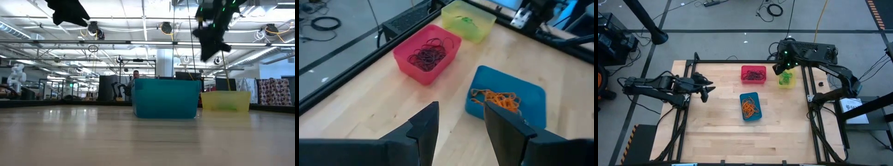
Operator: Distance, please: fingertips to the blue basket at [529, 96]. A rough figure will do. Tell me briefly.
Robot: 38 cm.
Operator: What advance is still needed to bring the fingertips level with the red basket at [410, 69]? A rough figure will do. Tell me briefly.
Robot: About 29 cm.
Operator: The red basket at [410, 69] on the left side of the tool? (yes/no)
Robot: Yes
